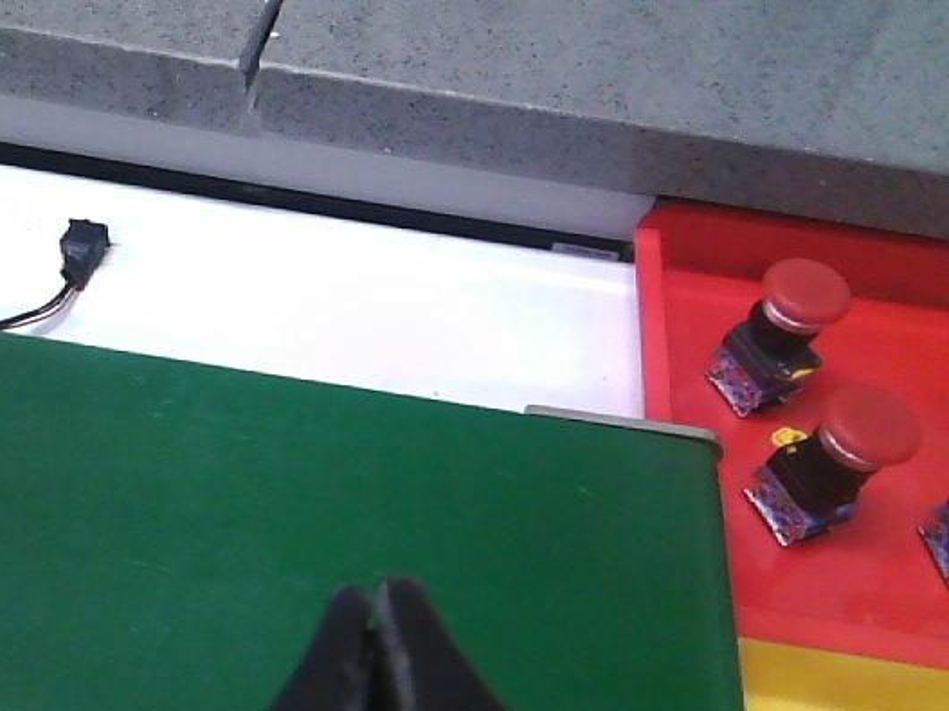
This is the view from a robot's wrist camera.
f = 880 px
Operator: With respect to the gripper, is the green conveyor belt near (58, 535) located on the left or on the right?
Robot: Should be left.
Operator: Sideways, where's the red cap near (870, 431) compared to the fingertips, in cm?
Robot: Best guess: 19.1 centimetres to the right.
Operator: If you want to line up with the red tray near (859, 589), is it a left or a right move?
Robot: Confirmed: right.
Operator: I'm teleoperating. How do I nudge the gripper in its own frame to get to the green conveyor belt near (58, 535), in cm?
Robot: It's 11.1 centimetres to the left, 7.7 centimetres down and 17.5 centimetres forward.
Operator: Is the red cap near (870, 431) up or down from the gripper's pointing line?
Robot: In the gripper frame, the vertical direction toward the red cap near (870, 431) is down.
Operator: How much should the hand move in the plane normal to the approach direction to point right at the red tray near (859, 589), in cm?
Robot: The sideways and vertical offset from the gripper's axis to the red tray near (859, 589) is 21.0 centimetres to the right and 13.9 centimetres down.
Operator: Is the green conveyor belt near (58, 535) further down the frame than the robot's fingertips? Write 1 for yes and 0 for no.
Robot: 0.
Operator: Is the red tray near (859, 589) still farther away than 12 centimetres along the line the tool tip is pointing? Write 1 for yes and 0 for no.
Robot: 1
